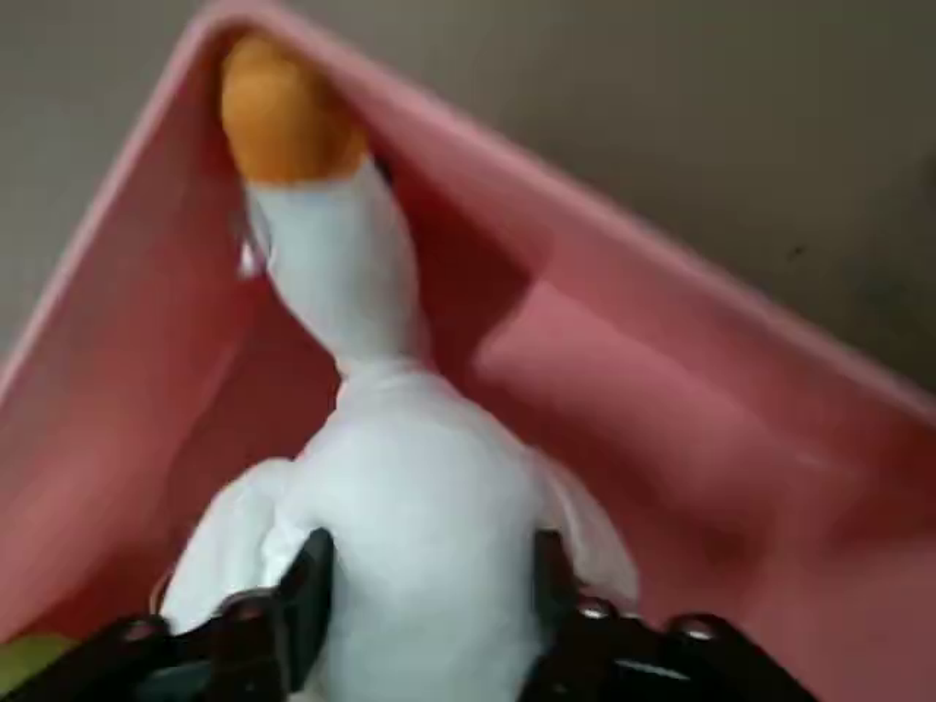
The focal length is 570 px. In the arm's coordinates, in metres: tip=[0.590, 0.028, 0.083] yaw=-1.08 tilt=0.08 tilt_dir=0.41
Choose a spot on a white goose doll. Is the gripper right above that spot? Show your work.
White goose doll: pixel (388, 511)
Going straight down, the gripper lands at: (438, 551)
Gap right in the picture ≈ -0.011 m
Gap up in the picture ≈ 0.018 m
Picture right, in the arm's axes = (cos(yaw), sin(yaw)) = (cos(-1.08), sin(-1.08)) = (0.471, -0.882)
Picture up, in the arm's axes = (-sin(yaw), cos(yaw)) = (0.882, 0.471)
Move = gap right · picture right + gap up · picture up = -0.011 · (0.471, -0.882) + 0.018 · (0.882, 0.471) = (0.011, 0.018) m
New position = tip + move = (0.590, 0.028) + (0.011, 0.018) = (0.601, 0.046) m
Distance to move = √(0.011² + 0.018²) = 0.021 m
Lined up (within 0.02 m)? 0.021 ≥ 0.02, so no
